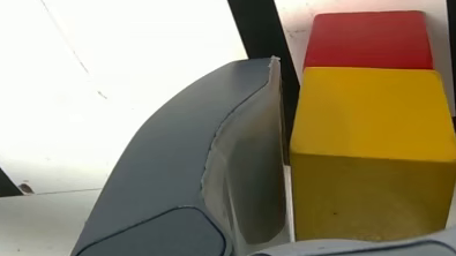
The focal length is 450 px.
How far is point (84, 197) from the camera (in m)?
0.26
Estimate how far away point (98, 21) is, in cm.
19.0
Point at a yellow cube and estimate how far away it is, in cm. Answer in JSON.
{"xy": [341, 181], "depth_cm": 10.9}
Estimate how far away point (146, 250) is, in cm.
6.9
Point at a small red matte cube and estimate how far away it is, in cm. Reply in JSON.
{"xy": [364, 39], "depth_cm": 14.8}
